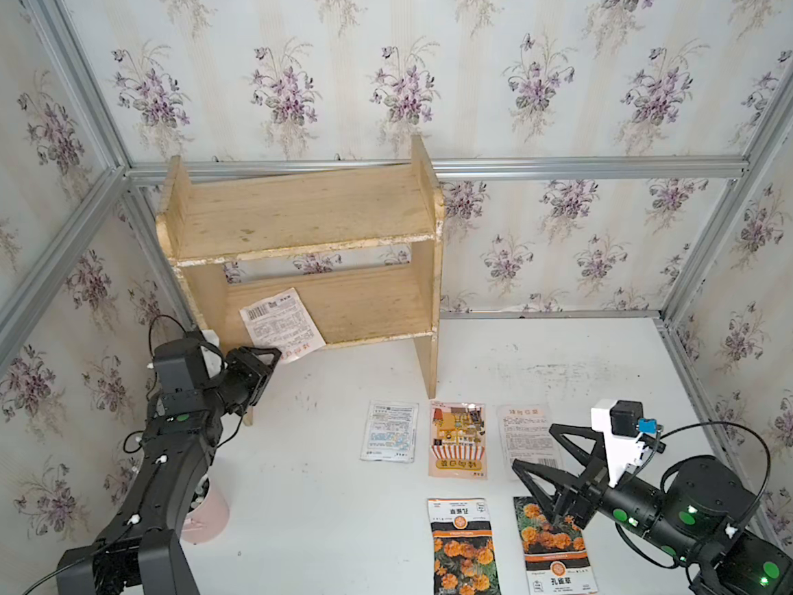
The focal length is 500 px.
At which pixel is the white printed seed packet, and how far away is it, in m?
(391, 427), 1.022 m
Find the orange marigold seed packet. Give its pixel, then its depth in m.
(465, 564), 0.846 m
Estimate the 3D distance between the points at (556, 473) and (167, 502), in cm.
40.4
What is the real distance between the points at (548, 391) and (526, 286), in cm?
28.6
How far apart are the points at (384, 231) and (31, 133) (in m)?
0.550
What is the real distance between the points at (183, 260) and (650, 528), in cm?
68.4
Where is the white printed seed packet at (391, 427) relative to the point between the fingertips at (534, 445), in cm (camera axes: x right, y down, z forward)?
-19.8, 2.8, 39.1
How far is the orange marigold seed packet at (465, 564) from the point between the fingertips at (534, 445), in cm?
32.8
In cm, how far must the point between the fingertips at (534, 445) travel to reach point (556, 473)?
8.0
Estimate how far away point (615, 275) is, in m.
1.199
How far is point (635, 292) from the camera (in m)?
1.244
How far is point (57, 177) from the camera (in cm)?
80.7
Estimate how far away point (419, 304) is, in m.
0.956
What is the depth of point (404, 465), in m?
0.976
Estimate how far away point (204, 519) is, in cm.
81.6
